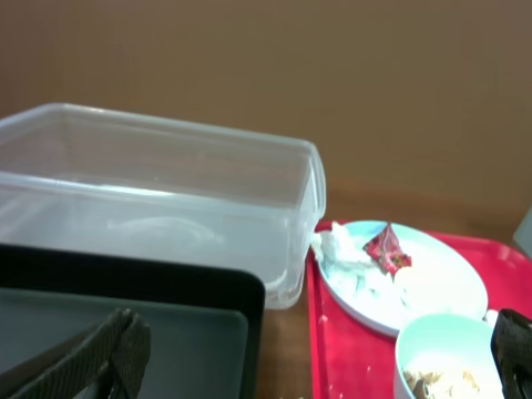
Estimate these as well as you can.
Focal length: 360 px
1. Give the along-axis distance from the fingertip plane to the red tray at (350,350). Use millimetres. Number only.
149
2. Compute the up-down displacement of the red tray at (350,350) from the gripper's pointing axis in the gripper frame. Use millimetres.
179 down
3. In this image, is the plate at (382,314) less than 100 millimeters from the tips of the fingers? (Y/N)
N
4. What's the distance to the black tray at (43,293) from the camera position in millimetres? Number only.
300
